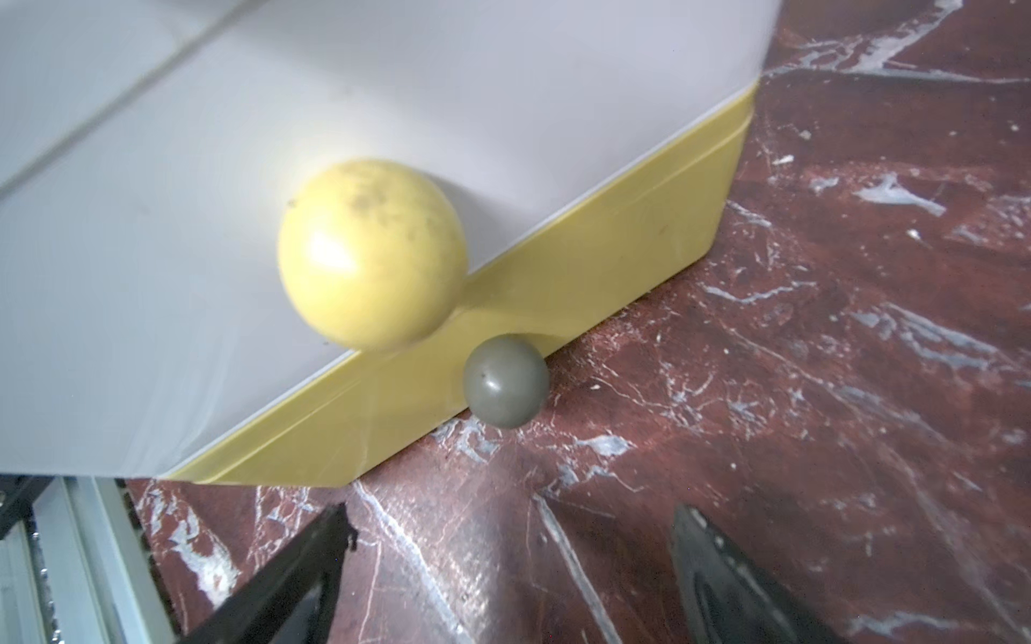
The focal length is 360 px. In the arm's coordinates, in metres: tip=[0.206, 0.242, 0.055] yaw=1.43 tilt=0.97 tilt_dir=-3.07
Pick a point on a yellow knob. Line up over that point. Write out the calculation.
Yellow knob: pixel (371, 253)
Going straight down, the gripper lands at: (544, 522)
Gap right in the picture ~ 0.003 m
Gap up in the picture ~ 0.031 m
Picture right, in the arm's axes = (cos(yaw), sin(yaw)) = (cos(1.43), sin(1.43)) = (0.140, 0.990)
Picture up, in the arm's axes = (-sin(yaw), cos(yaw)) = (-0.990, 0.140)
Move = gap right * picture right + gap up * picture up = 0.003 * (0.140, 0.990) + 0.031 * (-0.990, 0.140) = (-0.030, 0.007) m
New position = tip + move = (0.206, 0.242) + (-0.030, 0.007) = (0.176, 0.249) m
Length of the move = sqrt((-0.030)**2 + 0.007**2) = 0.031 m
Already lined up (within 0.02 m)? 0.031 >= 0.02, so no
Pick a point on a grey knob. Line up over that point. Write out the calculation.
Grey knob: pixel (506, 382)
Going straight down, the gripper lands at: (544, 522)
Gap right in the picture ~ 0.000 m
Gap up in the picture ~ 0.036 m
Picture right, in the arm's axes = (cos(yaw), sin(yaw)) = (cos(1.43), sin(1.43)) = (0.140, 0.990)
Picture up, in the arm's axes = (-sin(yaw), cos(yaw)) = (-0.990, 0.140)
Move = gap right * picture right + gap up * picture up = 0.000 * (0.140, 0.990) + 0.036 * (-0.990, 0.140) = (-0.036, 0.005) m
New position = tip + move = (0.206, 0.242) + (-0.036, 0.005) = (0.170, 0.247) m
Length of the move = sqrt((-0.036)**2 + 0.005**2) = 0.036 m
Already lined up (within 0.02 m)? 0.036 >= 0.02, so no
